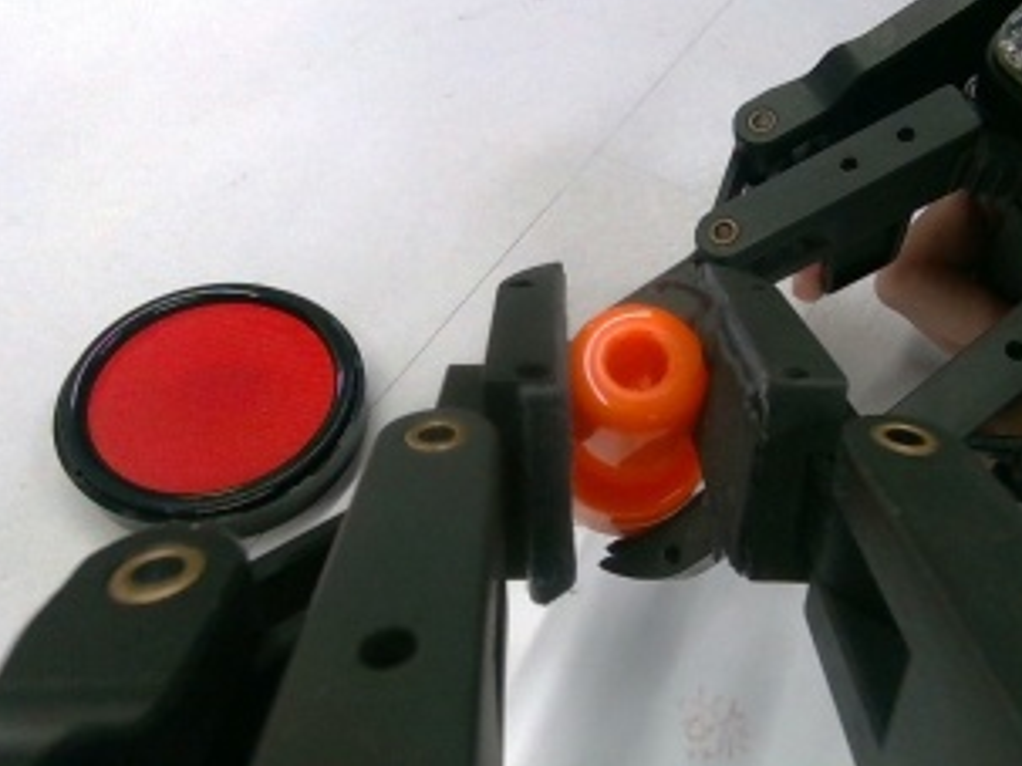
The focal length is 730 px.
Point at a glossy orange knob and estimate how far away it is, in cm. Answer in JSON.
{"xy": [635, 356], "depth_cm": 10.4}
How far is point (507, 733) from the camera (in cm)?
14.9
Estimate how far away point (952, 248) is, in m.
0.159
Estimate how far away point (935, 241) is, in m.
0.160
